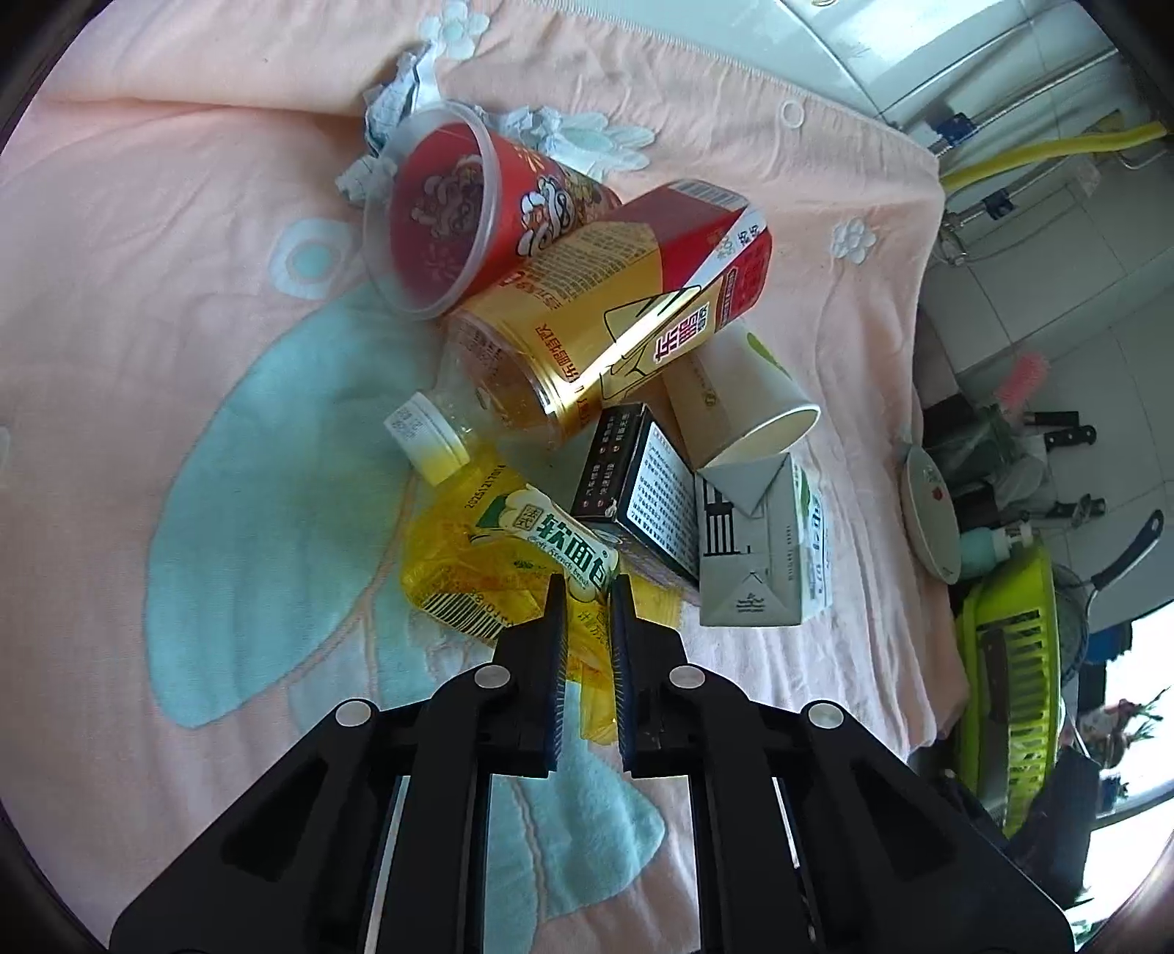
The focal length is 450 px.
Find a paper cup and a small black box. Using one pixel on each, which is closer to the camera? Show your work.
Paper cup: at (462, 203), depth ≈ 17.3 cm
Small black box: at (637, 492), depth ≈ 14.1 cm
Comparison: 14.1 < 17.3
Answer: small black box
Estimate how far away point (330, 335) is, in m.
0.155
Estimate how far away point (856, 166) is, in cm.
25.8
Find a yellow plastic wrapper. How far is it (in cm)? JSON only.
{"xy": [483, 551], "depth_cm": 12.2}
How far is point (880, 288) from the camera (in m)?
0.339
